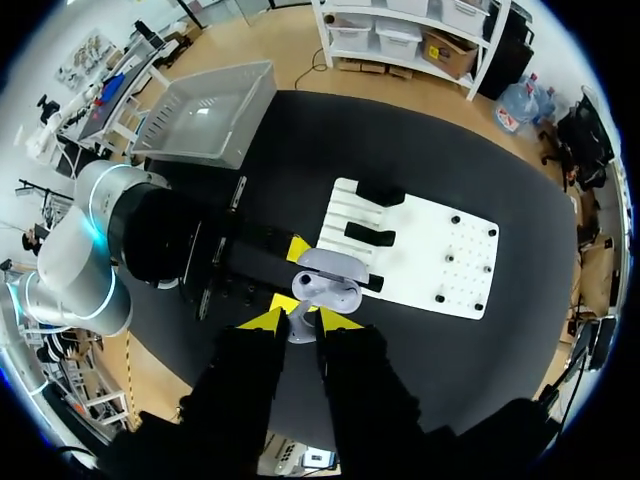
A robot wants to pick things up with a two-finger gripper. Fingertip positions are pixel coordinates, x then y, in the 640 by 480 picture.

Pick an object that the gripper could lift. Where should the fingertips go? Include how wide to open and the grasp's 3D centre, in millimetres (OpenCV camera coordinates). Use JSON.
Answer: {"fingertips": [[364, 251], [371, 222]], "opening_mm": 41, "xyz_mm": [83, 5, 283]}

